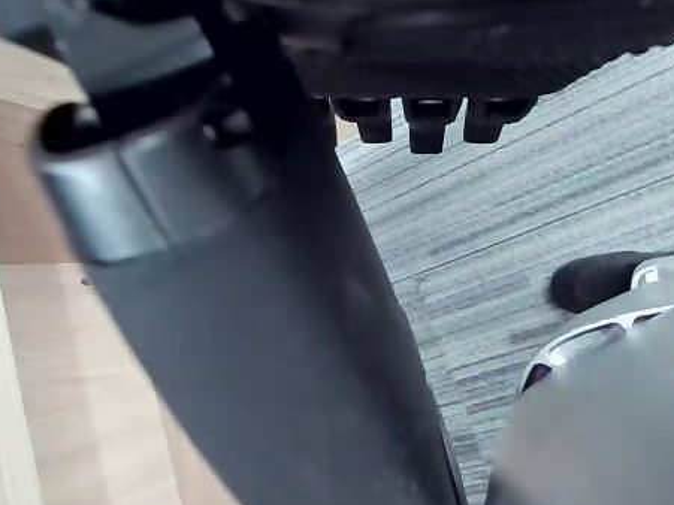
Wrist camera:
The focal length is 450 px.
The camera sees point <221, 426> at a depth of 0.07 m.
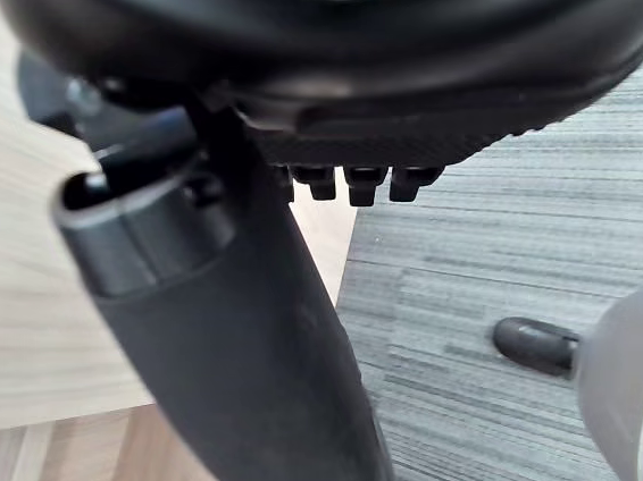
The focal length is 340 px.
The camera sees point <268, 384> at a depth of 0.07 m.
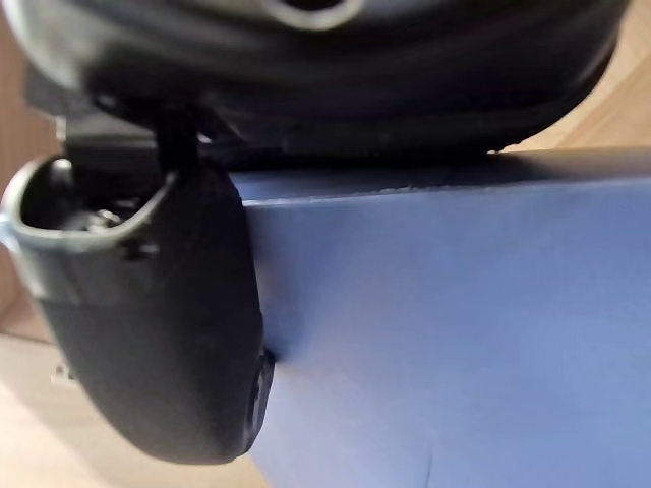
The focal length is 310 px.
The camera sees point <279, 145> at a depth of 0.06 m.
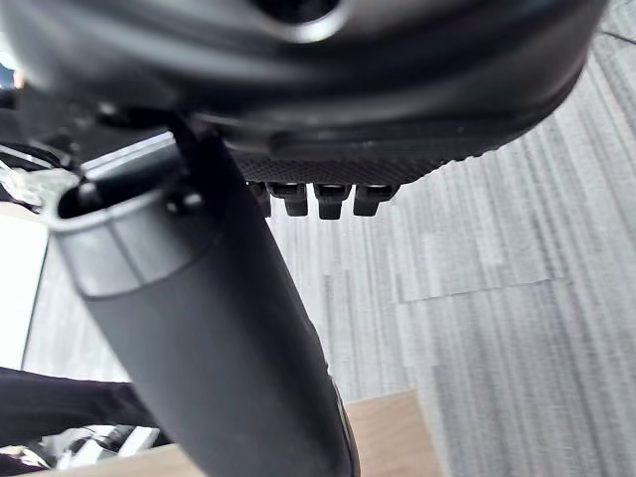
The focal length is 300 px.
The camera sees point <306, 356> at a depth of 0.07 m.
